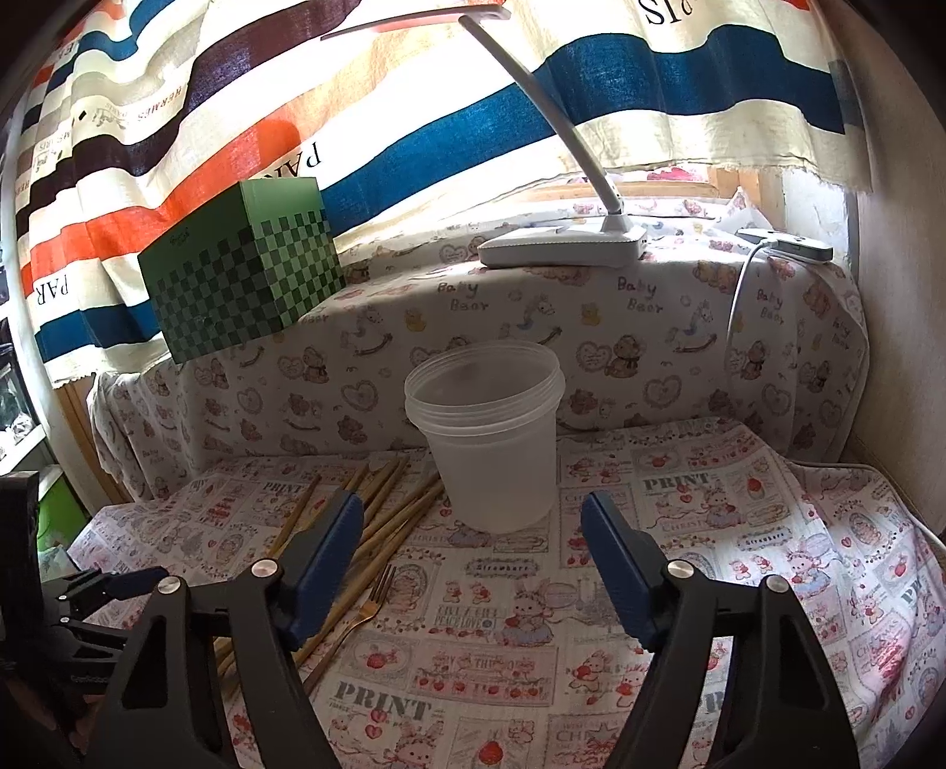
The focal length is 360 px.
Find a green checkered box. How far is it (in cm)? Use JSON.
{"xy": [248, 277], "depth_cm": 24.2}
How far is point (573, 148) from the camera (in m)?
0.21
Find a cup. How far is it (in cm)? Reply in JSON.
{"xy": [490, 438], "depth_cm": 18.6}
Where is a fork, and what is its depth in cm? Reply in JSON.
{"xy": [365, 610], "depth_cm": 19.0}
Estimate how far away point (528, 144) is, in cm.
27.8
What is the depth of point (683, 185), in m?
0.32
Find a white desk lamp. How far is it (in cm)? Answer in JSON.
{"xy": [562, 242], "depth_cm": 23.6}
